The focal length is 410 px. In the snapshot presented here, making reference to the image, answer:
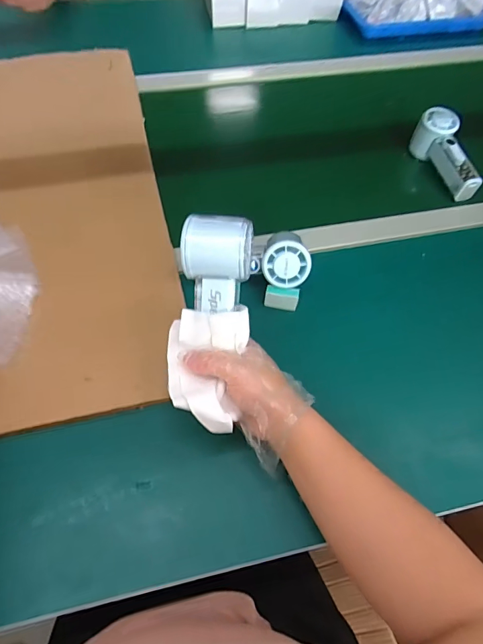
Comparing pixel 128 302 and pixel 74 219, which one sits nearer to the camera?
pixel 128 302

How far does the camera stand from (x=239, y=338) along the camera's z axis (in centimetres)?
38.3

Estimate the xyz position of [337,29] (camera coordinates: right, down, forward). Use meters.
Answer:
(0.209, -0.635, 0.929)

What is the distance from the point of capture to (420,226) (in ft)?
2.48

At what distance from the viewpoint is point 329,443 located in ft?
1.20

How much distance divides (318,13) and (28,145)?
2.215ft

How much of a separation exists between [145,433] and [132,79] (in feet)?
2.17

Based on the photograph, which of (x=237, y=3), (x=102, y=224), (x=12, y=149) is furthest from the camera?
(x=237, y=3)

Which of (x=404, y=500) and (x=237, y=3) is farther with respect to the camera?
(x=237, y=3)

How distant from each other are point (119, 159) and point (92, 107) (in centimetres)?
14.1

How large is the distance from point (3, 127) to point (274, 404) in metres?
0.67

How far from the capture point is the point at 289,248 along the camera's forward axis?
1.577 ft

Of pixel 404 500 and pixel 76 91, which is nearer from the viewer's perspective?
pixel 404 500

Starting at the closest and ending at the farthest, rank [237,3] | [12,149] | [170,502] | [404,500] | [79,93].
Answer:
[404,500] → [170,502] → [12,149] → [79,93] → [237,3]

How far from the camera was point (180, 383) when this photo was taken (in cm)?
37.5

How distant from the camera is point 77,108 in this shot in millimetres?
717

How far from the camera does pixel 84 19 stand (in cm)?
96.4

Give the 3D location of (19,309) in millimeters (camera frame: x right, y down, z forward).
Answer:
(-262, -14, 474)

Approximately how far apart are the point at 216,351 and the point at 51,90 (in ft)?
2.14

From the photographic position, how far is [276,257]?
48.4cm

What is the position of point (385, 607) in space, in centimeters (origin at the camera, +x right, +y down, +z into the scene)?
(11.7, 23.3, 32.0)

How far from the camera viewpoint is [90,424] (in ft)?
1.40

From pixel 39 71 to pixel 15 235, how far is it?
0.42 m
